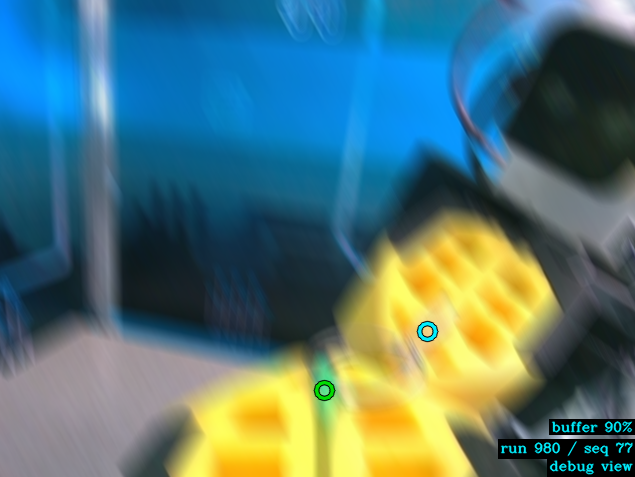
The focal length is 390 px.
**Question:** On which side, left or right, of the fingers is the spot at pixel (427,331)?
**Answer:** right

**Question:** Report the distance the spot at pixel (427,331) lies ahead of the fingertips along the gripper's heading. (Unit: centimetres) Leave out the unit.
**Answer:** 0.5

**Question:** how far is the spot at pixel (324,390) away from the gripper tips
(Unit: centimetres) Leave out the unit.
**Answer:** 2.2

